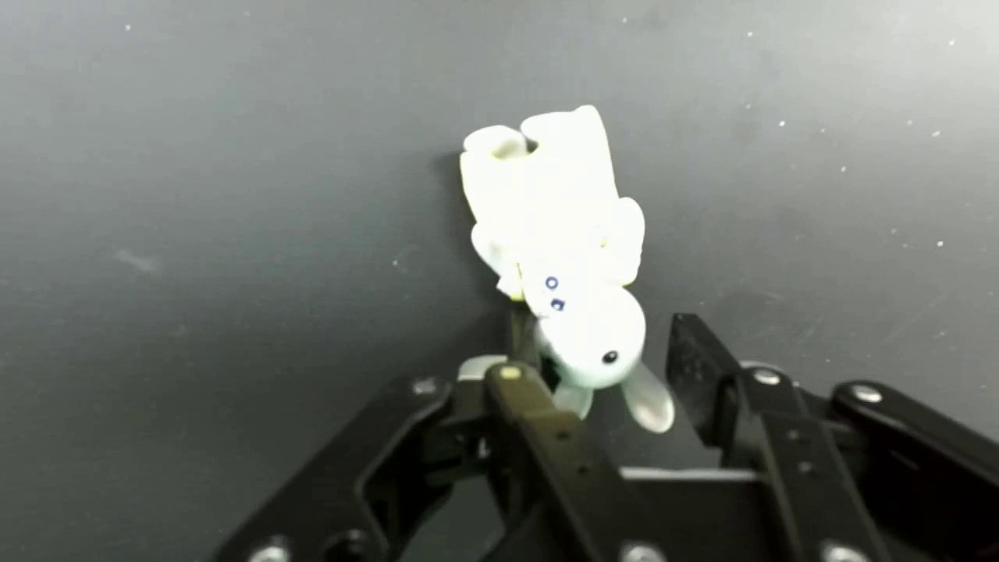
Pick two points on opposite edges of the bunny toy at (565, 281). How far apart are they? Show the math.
Real size ≈ 8.7 cm
Opposite edges: (539, 114), (586, 414)
Apparent size = √((586 − 539)² + (414 − 114)²) = 304 px
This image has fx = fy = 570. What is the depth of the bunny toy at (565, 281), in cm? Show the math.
Depth = focal length × real size ÷ apparent size = 570 × 8.7 ÷ 304 = 16.3 cm
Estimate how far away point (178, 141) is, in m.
0.151
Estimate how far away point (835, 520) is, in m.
0.076
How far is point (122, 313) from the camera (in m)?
0.157
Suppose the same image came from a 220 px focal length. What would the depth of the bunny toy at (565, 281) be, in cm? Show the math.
Depth = focal length × real size ÷ apparent size = 220 × 8.7 ÷ 304 = 6.3 cm
